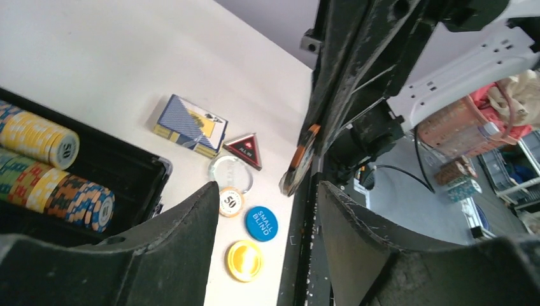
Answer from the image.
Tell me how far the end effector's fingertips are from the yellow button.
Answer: I'd put it at 0.225 metres.
